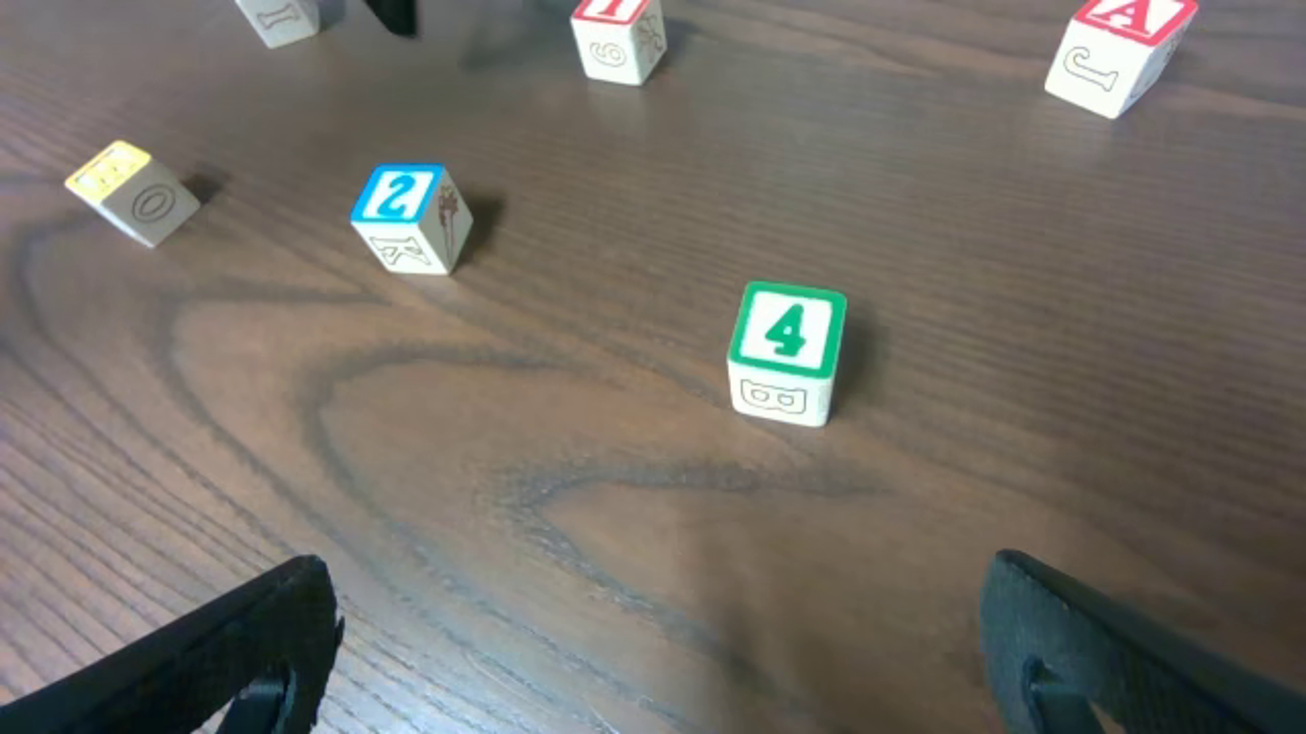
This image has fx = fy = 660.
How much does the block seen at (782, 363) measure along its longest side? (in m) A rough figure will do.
0.04

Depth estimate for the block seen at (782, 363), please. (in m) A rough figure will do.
0.18

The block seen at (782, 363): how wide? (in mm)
29

